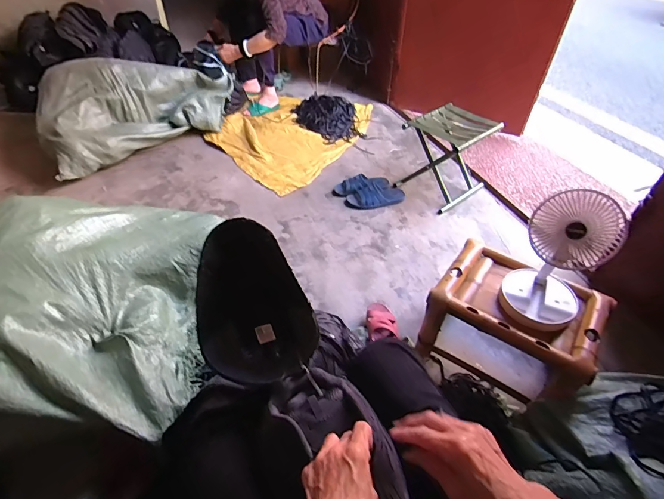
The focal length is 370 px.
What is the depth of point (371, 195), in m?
1.488
